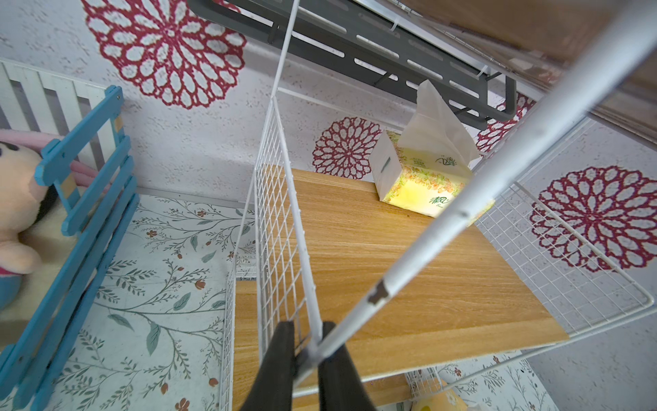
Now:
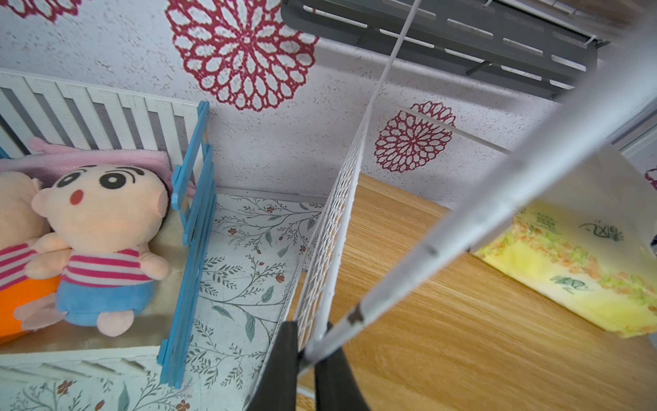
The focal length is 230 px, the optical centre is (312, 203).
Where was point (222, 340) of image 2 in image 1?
[113, 354]
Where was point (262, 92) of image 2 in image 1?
[191, 89]
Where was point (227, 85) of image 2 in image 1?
[151, 78]
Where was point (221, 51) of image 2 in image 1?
[143, 41]
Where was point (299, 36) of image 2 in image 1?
[226, 37]
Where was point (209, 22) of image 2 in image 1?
[128, 8]
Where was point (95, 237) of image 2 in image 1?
out of view
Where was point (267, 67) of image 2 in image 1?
[195, 63]
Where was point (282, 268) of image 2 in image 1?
[204, 274]
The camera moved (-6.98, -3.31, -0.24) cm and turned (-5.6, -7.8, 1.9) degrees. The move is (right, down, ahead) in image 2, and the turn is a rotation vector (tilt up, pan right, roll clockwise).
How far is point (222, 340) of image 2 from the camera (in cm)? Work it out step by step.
Same point in image 1: (113, 354)
Lens distortion: small, but non-square pixels can throw off triangulation
Depth: about 33.6 cm
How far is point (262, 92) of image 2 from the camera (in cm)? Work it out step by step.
Same point in image 1: (191, 89)
Lens distortion: small, but non-square pixels can throw off triangulation
Depth: about 38.3 cm
